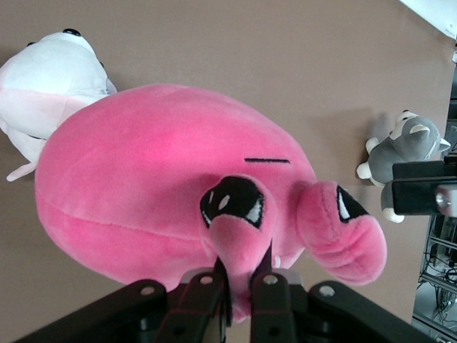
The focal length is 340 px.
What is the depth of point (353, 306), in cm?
10.3
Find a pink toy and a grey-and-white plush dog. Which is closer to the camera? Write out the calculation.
Pink toy: at (162, 180), depth ≈ 16.2 cm
Grey-and-white plush dog: at (414, 141), depth ≈ 73.7 cm
Comparison: 16.2 < 73.7
Closer: pink toy
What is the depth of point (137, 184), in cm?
16.1
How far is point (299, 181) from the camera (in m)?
0.18
